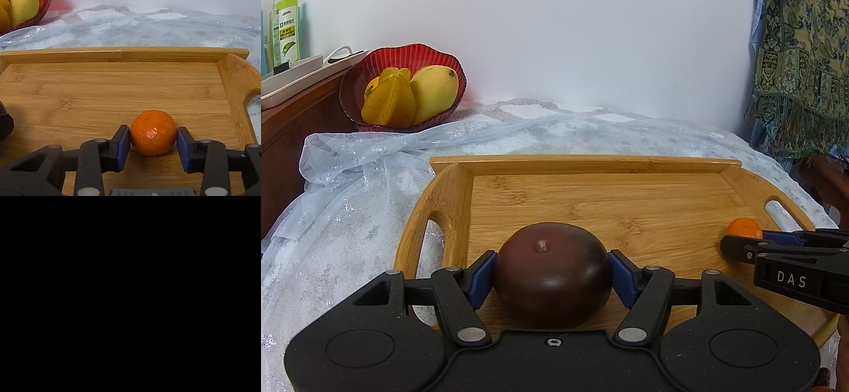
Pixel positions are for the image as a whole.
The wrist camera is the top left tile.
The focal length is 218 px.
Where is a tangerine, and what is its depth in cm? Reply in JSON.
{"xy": [153, 133], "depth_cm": 13.7}
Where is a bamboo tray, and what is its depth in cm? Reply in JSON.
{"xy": [232, 78], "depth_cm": 22.9}
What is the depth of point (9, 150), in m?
0.165
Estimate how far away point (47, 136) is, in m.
0.182
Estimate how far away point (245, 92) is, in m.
0.203
